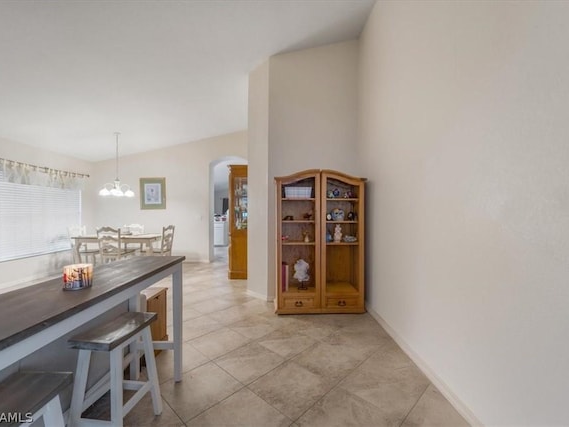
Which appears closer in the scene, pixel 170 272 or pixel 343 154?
pixel 170 272

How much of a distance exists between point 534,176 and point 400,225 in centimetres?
127

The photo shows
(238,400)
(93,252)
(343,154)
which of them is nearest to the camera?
(238,400)

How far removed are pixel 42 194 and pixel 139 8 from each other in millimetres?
4299

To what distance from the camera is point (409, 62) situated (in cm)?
226

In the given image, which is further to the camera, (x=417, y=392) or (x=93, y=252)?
(x=93, y=252)

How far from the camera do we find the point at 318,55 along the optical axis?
3.59 m

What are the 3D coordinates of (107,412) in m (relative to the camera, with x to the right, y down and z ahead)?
(-1.00, 1.12, 1.56)

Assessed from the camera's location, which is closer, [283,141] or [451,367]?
[451,367]

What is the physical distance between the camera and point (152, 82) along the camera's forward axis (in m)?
3.44

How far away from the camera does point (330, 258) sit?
11.6ft

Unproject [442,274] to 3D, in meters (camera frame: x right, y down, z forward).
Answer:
(1.02, 0.39, 1.81)

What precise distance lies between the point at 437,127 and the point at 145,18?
257 centimetres

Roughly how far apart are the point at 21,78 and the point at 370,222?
156 inches

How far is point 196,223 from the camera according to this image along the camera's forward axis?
6227mm

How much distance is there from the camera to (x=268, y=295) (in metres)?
3.59

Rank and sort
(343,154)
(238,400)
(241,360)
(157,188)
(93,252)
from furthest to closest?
(157,188) > (93,252) > (343,154) > (241,360) > (238,400)

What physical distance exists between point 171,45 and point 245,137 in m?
3.20

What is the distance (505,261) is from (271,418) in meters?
1.45

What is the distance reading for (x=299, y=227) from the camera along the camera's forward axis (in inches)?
137

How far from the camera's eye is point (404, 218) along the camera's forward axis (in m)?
2.34

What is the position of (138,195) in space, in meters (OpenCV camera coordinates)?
(-3.32, -0.41, 6.31)

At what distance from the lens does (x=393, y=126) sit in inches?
100
